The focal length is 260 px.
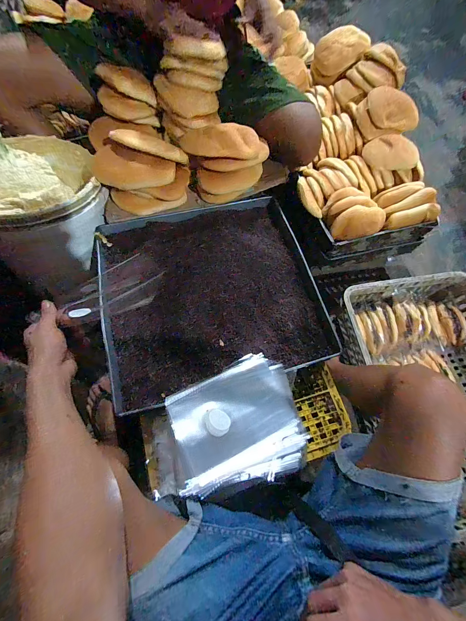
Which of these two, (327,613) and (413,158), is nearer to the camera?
(327,613)

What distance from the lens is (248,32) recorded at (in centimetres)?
59.4

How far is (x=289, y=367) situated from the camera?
0.58 meters

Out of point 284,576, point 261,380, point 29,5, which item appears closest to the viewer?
point 284,576

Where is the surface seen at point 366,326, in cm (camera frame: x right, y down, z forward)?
(40.2, 4.8, 78.8)

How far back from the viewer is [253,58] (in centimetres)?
61.3

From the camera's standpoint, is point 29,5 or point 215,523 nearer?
point 215,523

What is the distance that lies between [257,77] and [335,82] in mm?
474

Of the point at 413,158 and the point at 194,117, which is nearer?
the point at 194,117

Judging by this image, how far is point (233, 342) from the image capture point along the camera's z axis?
22.75 inches

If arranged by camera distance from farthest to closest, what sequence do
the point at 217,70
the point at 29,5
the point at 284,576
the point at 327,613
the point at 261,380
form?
the point at 29,5
the point at 217,70
the point at 261,380
the point at 284,576
the point at 327,613

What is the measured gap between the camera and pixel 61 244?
59.5 centimetres

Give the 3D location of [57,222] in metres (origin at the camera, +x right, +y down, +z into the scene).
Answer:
(-0.365, -0.184, 0.545)

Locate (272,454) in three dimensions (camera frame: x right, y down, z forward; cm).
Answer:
(6.7, 24.8, 45.1)

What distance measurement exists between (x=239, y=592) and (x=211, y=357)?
35.4 centimetres

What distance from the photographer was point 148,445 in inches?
19.29

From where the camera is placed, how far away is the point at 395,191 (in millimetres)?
773

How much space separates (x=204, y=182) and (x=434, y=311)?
77.8 centimetres

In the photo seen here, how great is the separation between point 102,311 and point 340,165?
0.79 metres

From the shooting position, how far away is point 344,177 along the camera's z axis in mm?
773

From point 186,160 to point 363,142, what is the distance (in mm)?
604

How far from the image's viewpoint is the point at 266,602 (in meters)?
0.33

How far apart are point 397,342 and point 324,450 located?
0.44 meters
